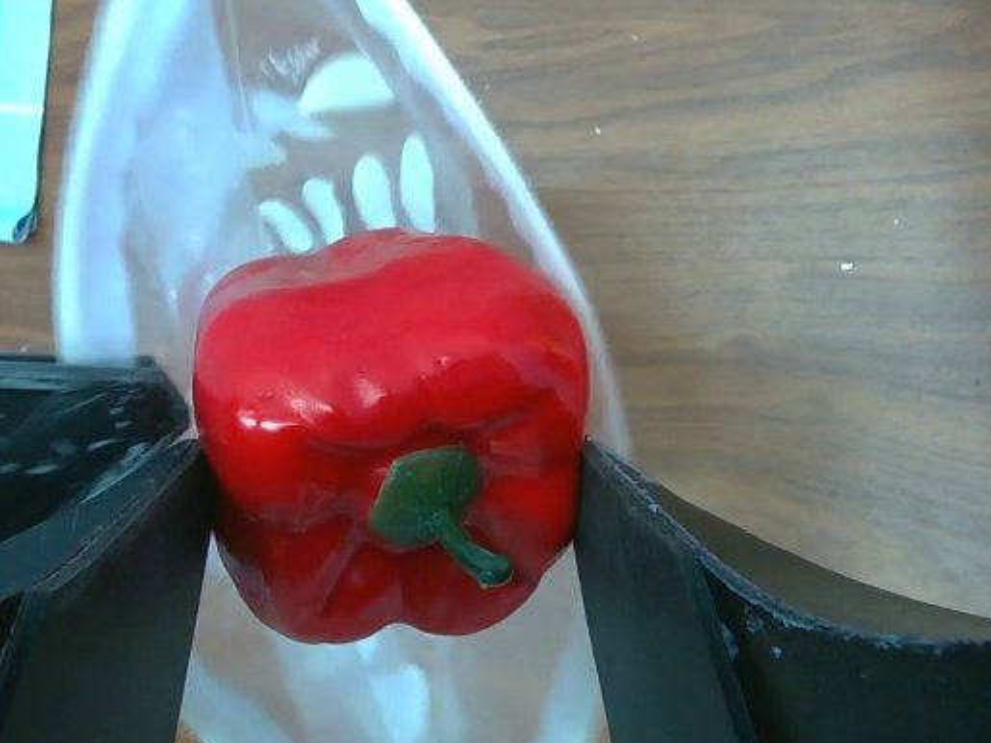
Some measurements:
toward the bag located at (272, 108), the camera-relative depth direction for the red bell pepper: farther
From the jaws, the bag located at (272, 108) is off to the left as seen in the photo.
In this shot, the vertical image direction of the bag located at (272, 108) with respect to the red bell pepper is up.
